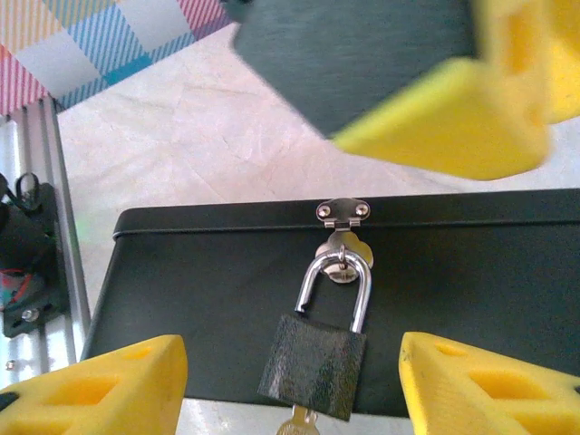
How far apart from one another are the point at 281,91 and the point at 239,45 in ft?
0.046

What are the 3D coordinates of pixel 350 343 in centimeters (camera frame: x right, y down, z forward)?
(2.3, 4.4, 12.4)

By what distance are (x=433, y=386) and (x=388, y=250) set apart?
0.245 feet

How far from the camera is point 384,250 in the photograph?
14.4cm

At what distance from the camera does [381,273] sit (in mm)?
140

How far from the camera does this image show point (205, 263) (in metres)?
0.162

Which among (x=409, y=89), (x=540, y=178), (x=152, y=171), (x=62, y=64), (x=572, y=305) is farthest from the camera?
(x=62, y=64)

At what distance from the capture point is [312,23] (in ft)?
0.203

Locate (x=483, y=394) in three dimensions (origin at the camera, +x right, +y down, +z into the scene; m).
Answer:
(0.034, 0.031, 0.061)

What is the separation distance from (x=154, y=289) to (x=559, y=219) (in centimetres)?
17.0

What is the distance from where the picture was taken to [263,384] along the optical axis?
0.124 meters

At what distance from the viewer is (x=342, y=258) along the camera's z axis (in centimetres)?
13.8

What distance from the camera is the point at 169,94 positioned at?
1.717 ft

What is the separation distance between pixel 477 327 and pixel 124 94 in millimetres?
578

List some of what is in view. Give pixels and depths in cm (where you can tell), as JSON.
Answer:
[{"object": "small metal hasp", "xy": [343, 213], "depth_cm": 15.0}, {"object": "key", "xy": [297, 422]}, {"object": "padlock", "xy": [314, 362], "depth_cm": 12.3}]

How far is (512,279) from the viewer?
0.129 m

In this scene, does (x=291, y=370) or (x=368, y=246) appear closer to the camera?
(x=291, y=370)

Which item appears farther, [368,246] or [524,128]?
[368,246]
